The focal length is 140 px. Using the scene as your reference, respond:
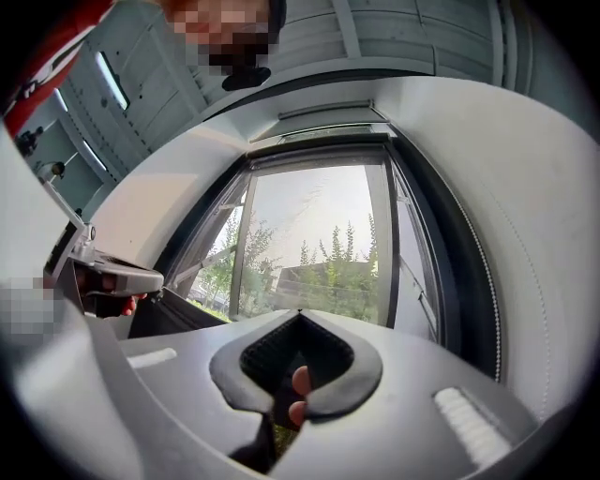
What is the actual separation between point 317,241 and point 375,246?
22.6 centimetres

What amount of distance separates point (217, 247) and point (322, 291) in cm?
47.8

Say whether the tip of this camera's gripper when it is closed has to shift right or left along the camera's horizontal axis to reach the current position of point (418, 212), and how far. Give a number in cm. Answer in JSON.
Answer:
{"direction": "right", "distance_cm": 26.5}

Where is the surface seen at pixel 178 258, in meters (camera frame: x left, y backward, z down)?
(0.389, -0.373, 0.056)

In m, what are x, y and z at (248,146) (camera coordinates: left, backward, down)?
(0.292, -0.700, -0.540)

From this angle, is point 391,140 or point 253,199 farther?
point 253,199

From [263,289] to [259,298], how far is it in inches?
2.03

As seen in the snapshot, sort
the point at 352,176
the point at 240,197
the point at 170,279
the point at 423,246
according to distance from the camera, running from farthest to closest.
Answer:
the point at 240,197 > the point at 352,176 > the point at 170,279 > the point at 423,246

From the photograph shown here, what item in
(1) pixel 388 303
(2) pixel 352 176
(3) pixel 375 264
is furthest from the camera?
(2) pixel 352 176

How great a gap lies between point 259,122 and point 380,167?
790mm

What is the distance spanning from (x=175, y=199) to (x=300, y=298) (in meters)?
0.59

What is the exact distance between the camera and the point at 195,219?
0.44 m

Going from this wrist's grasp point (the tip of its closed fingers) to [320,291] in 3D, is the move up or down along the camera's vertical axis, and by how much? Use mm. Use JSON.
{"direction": "down", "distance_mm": 142}

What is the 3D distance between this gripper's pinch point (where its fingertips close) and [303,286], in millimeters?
467

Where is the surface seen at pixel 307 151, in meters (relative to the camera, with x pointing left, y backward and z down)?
(-0.032, -0.575, -0.402)

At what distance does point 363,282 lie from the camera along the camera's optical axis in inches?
19.16

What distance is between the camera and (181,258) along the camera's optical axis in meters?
0.38

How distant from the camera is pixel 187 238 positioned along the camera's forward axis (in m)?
0.41

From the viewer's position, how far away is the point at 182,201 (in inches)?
15.86

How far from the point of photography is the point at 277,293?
0.58m

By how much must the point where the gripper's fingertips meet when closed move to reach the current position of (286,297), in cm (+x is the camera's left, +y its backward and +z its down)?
(4.9, -46.2, 18.5)

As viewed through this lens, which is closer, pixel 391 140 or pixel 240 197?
pixel 391 140

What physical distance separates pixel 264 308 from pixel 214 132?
80.6cm

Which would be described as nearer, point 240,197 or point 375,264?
point 375,264

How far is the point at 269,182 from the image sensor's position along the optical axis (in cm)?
69.7

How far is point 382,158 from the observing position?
1.681 ft

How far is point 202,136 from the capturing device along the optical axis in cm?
42.3
